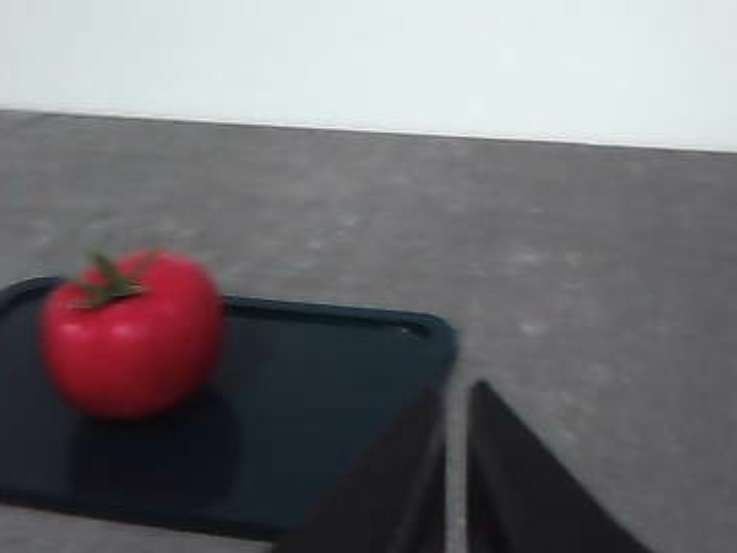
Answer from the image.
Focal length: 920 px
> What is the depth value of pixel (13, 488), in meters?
0.412m
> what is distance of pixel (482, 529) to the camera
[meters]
0.105m
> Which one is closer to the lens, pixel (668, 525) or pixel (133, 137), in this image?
Pixel (668, 525)
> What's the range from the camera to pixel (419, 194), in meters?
0.659m
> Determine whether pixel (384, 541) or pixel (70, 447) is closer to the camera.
Pixel (384, 541)
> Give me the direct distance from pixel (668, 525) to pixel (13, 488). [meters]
0.272m
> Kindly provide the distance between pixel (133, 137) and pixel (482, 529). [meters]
0.729m
